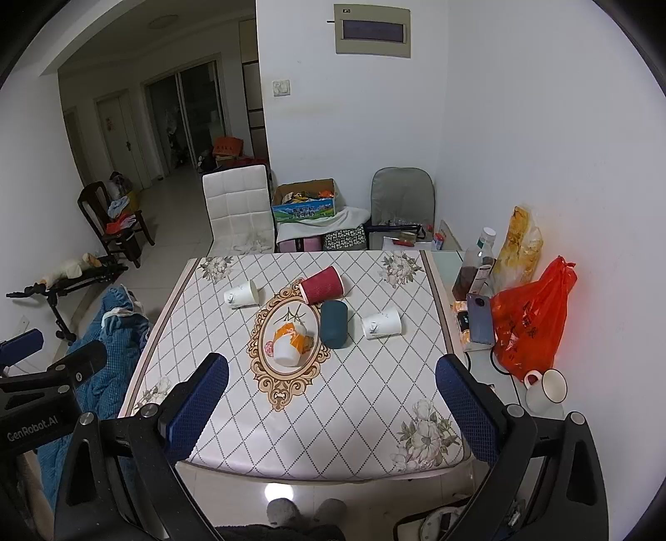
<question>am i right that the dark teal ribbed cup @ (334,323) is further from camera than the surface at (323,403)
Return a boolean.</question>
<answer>True</answer>
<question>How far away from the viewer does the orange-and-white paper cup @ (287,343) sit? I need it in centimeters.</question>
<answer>Somewhere near 55.0 centimeters.</answer>
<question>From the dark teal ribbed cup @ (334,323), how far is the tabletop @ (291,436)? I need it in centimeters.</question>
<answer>Around 27.6 centimeters.</answer>
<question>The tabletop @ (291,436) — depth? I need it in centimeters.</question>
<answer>Its depth is about 45.6 centimeters.</answer>
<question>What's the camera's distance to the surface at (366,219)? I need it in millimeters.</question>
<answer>1437 millimeters, roughly.</answer>
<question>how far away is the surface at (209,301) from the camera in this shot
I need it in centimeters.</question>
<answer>Looks like 72.9 centimeters.</answer>
